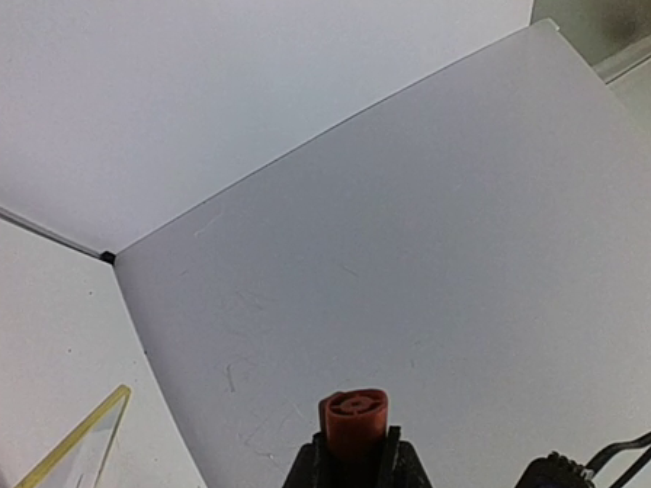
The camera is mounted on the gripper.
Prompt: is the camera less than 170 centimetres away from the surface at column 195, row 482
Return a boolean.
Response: true

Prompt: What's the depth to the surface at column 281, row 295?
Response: 83.1 centimetres or so.

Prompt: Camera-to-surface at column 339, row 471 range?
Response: About 8.8 centimetres.

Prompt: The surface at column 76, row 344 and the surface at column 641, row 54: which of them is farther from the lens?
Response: Farther: the surface at column 641, row 54

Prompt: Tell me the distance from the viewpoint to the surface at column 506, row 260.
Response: The camera is 76.7 centimetres from the surface at column 506, row 260.

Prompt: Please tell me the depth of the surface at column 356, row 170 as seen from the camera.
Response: Around 86.5 centimetres.

